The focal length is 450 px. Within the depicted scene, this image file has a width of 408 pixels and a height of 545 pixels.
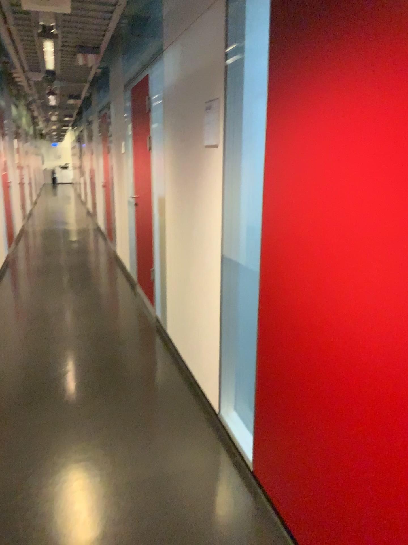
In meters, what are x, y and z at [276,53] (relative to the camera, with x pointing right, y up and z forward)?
(0.25, 0.73, 1.54)

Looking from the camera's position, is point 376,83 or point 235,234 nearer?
point 376,83

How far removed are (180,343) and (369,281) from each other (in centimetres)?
201

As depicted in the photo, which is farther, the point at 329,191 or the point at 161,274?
the point at 161,274

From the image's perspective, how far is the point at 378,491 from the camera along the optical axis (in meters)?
1.16

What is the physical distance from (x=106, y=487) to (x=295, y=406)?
3.31 ft

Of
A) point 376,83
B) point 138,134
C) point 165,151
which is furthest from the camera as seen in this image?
point 138,134

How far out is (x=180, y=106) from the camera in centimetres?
271

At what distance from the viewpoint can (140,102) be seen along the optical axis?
151 inches

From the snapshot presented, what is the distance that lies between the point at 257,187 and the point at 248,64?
1.69 ft

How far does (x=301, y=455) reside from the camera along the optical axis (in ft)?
5.05

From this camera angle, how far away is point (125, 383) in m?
2.98

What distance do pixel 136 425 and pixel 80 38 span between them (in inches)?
110

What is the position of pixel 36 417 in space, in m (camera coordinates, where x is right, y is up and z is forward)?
(-0.95, -0.86, 2.57)

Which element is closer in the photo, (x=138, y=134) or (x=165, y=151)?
(x=165, y=151)

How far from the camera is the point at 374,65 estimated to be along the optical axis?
1.09m

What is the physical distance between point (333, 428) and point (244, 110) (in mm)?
1374

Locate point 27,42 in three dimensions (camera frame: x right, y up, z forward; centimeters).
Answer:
(-134, 171, 345)

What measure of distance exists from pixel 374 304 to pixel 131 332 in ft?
9.74

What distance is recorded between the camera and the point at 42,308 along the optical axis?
14.5 ft

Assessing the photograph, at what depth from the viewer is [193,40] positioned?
240cm

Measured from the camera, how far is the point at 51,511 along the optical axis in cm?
188

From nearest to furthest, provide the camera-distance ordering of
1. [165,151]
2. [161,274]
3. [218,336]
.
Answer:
[218,336] < [165,151] < [161,274]
